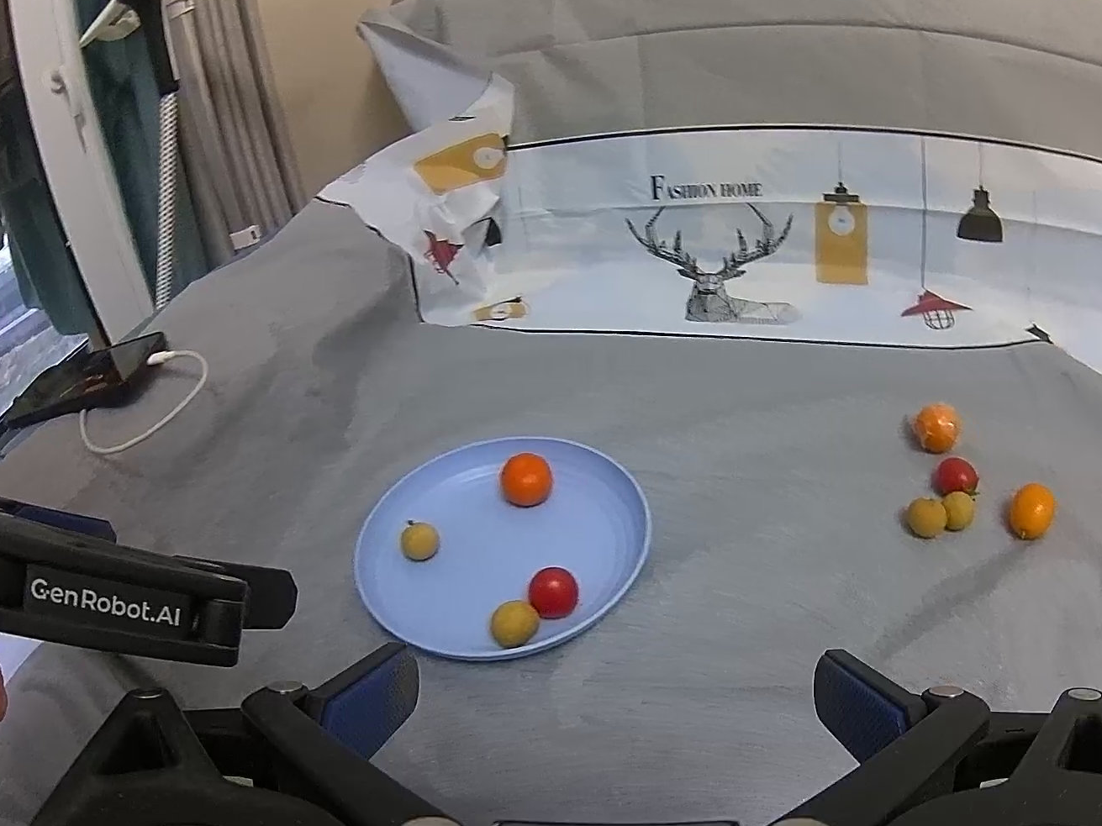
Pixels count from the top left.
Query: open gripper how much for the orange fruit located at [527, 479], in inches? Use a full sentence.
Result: The real-world width of the orange fruit located at [527, 479] is close to 1.5 in.
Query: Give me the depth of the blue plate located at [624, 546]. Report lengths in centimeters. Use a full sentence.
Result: The blue plate located at [624, 546] is at a depth of 40.5 cm.
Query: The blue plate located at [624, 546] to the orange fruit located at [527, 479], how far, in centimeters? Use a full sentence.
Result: A string stretched from the blue plate located at [624, 546] to the orange fruit located at [527, 479] would measure 8.8 cm.
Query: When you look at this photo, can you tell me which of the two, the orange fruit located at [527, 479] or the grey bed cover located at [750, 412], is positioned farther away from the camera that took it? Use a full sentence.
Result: Between the orange fruit located at [527, 479] and the grey bed cover located at [750, 412], the object deeper in the scene is the grey bed cover.
